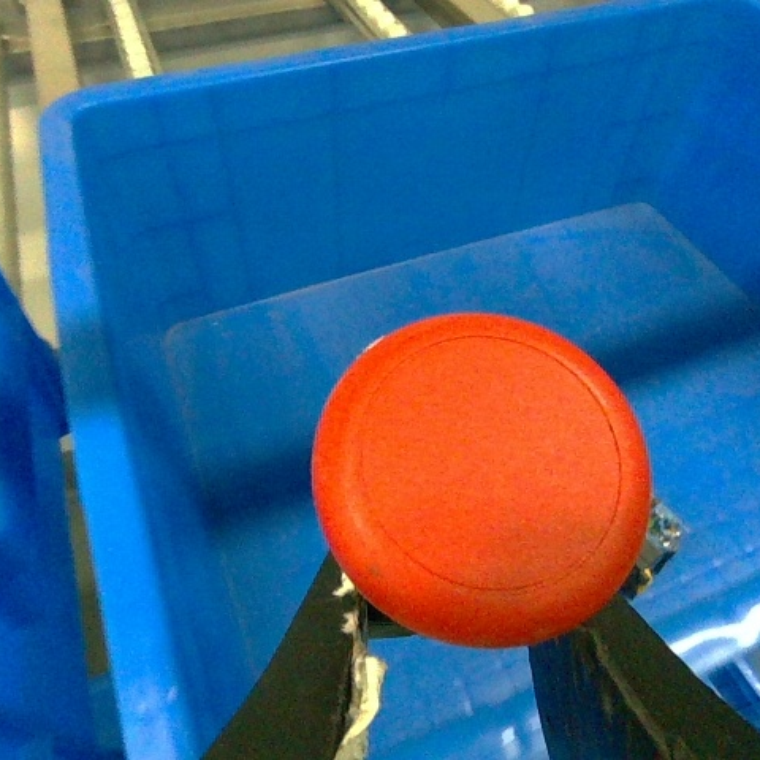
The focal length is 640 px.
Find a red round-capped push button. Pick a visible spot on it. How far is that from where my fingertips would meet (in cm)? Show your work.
Where the fingertips would meet: at (448, 539), depth ≈ 10.0 cm
Red round-capped push button: at (485, 475), depth ≈ 6.4 cm
Ahead = object depth - fingertip depth = 6.4 - 10.0 = -3.6 cm
Right of the fingertips ≈ 0.1 cm
Down from the fingertips ≈ -1.5 cm
Distance = √(ahead² + right² + down²) = √((-3.6)² + 0.1² + (-1.5)²) = 3.9 cm
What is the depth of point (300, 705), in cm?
6.3
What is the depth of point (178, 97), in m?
0.31
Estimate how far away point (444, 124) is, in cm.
37.8
